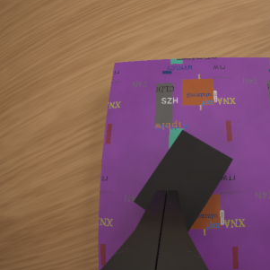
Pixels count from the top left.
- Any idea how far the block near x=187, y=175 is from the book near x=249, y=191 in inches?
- 2.1 inches
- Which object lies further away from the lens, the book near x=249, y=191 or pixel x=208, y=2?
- pixel x=208, y=2
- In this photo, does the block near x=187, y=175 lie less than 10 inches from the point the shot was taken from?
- yes
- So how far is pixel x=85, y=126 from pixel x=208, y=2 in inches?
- 8.2 inches
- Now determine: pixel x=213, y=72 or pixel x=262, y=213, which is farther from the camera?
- pixel x=213, y=72
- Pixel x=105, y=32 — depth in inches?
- 10.5 inches
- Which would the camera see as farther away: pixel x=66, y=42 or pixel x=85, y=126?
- pixel x=66, y=42
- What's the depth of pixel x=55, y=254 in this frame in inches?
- 7.7 inches
